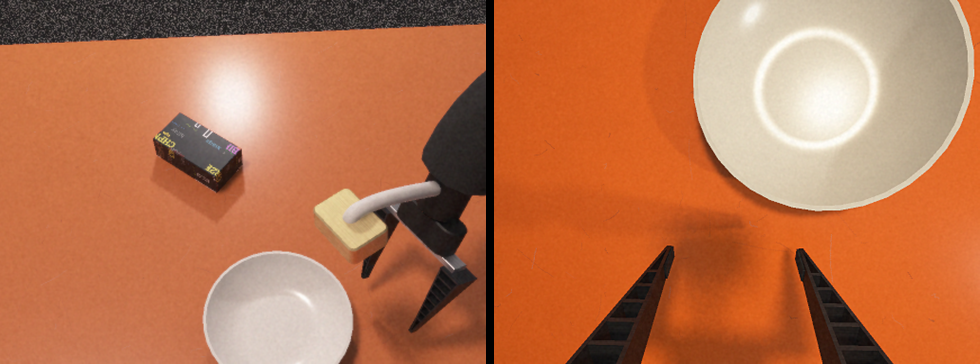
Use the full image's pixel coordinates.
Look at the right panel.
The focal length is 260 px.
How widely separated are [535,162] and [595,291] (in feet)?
0.388

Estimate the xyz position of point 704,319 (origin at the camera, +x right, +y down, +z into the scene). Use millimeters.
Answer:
(-25, 107, 203)

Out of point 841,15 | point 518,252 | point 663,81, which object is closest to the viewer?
point 841,15

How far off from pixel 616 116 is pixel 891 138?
0.199 metres

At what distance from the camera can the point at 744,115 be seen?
0.185m

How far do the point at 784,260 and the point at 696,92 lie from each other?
0.132m

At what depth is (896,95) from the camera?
171 millimetres

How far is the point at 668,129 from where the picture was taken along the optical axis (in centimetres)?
20.1

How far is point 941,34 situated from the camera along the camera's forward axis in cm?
15.1

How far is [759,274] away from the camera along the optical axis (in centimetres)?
19.5

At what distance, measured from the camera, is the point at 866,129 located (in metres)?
0.177

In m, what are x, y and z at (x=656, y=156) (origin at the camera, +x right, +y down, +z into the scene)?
(-0.062, -0.020, 0.203)

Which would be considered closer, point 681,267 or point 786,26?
point 786,26

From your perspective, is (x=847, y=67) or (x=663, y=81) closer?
(x=847, y=67)

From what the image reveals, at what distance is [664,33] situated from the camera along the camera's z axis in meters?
0.199

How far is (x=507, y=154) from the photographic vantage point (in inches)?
8.72

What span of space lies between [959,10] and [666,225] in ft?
0.742
